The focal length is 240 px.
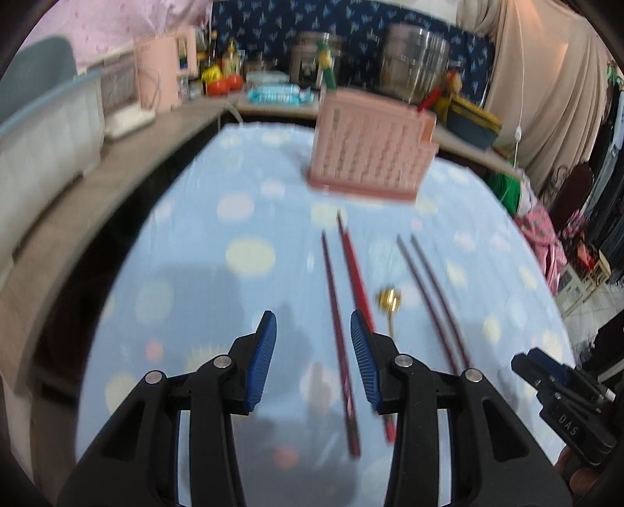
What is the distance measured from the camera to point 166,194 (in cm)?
30.2

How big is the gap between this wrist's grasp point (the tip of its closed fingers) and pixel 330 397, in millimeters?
90

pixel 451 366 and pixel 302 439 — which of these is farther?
pixel 451 366

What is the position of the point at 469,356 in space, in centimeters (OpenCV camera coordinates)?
(16.7, 11.1, 19.8)

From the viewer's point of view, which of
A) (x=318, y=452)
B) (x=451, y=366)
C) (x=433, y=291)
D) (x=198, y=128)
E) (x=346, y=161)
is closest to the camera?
(x=318, y=452)

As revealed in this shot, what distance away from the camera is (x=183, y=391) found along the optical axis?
0.06 m

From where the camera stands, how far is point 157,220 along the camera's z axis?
0.26 metres

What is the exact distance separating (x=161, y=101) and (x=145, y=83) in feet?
0.26

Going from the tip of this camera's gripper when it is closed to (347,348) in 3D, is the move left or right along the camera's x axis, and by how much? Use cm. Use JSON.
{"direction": "right", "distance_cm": 3.1}

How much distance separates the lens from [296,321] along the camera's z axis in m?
0.21

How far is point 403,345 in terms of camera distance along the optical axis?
0.20 meters

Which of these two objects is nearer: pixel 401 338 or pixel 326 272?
pixel 401 338

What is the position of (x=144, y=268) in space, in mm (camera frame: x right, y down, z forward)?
(-184, 17, 216)

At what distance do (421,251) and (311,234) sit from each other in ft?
0.47

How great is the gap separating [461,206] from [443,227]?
11.1 cm

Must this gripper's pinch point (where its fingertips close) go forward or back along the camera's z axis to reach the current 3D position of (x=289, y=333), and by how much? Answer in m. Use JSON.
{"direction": "forward", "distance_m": 0.070}

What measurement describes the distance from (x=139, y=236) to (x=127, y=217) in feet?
0.21

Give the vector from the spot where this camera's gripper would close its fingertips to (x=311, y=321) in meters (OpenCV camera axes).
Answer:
(-0.001, 0.027, 0.081)

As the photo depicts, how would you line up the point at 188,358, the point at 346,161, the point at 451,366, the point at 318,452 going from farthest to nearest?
the point at 346,161, the point at 451,366, the point at 188,358, the point at 318,452

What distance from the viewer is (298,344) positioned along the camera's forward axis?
0.20 meters

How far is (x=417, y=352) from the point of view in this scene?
0.658ft

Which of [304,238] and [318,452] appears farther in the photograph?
[304,238]

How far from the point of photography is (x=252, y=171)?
0.36m

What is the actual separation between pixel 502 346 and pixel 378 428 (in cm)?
18.7

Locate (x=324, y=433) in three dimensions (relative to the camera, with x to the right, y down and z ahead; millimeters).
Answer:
(9, 139, 146)

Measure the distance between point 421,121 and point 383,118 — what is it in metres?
0.06

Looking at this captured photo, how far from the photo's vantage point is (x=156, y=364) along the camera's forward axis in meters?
0.16
